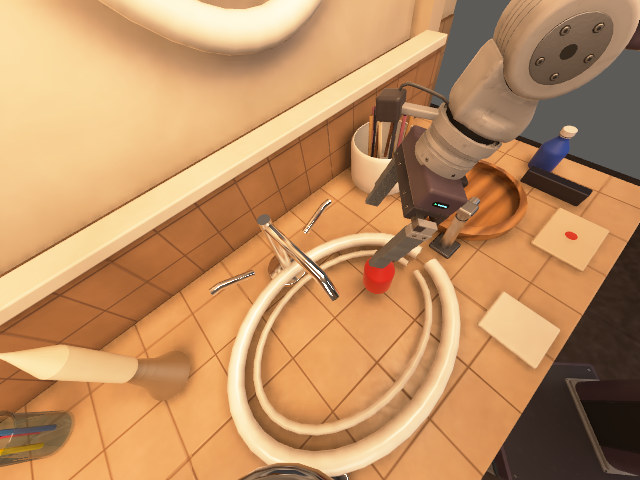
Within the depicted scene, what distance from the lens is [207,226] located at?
598 millimetres

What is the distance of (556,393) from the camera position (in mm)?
935

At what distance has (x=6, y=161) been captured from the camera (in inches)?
23.46

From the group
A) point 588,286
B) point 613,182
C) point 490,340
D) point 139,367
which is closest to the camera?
point 139,367

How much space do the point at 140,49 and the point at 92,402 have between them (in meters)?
0.869

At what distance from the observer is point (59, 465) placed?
0.485m

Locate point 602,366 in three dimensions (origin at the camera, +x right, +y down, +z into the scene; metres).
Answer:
(1.351, 0.605, 1.157)

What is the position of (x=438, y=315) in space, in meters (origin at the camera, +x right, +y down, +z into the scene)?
(0.272, 0.173, 0.554)

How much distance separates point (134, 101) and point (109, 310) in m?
0.574

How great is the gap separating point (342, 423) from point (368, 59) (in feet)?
4.666

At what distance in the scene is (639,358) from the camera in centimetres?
115.7

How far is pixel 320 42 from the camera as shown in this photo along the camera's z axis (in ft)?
3.134

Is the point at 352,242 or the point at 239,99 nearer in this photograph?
the point at 352,242

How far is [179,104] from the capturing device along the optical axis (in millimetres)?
765

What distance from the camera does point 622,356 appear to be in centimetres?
116.9

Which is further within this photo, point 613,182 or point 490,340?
point 613,182

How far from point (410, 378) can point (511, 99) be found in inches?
19.66

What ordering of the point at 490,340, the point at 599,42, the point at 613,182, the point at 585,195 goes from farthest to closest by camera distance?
the point at 613,182
the point at 585,195
the point at 490,340
the point at 599,42

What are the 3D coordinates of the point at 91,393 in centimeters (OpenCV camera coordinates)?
(-52.0, 34.9, 55.0)

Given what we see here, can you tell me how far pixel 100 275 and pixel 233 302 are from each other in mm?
276

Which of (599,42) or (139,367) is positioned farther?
(139,367)

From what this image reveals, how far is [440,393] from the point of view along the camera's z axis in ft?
1.489

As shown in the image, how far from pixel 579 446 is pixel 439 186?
1.265 m
